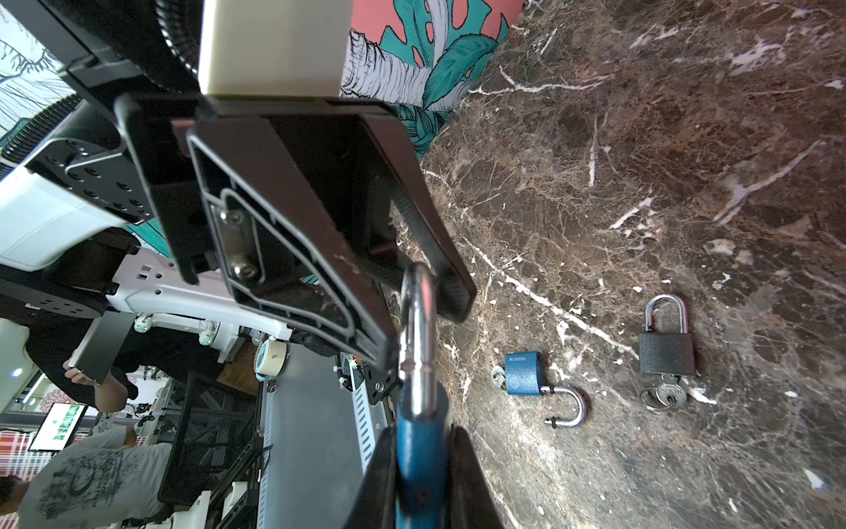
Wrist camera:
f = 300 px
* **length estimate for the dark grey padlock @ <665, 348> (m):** 0.06
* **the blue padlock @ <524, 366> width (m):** 0.04
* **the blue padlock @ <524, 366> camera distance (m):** 0.29
